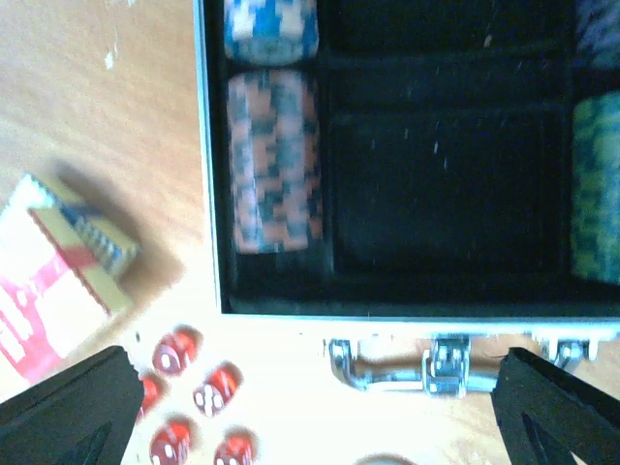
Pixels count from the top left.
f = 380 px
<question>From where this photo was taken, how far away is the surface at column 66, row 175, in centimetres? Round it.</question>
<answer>roughly 21 centimetres</answer>
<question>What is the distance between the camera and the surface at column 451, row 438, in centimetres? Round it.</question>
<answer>roughly 19 centimetres</answer>
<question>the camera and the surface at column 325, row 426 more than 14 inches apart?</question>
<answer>no</answer>
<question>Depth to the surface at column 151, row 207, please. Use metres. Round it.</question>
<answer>roughly 0.20 metres</answer>
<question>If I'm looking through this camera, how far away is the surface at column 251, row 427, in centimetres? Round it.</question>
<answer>roughly 20 centimetres</answer>
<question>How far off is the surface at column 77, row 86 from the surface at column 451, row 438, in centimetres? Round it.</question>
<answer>roughly 27 centimetres</answer>
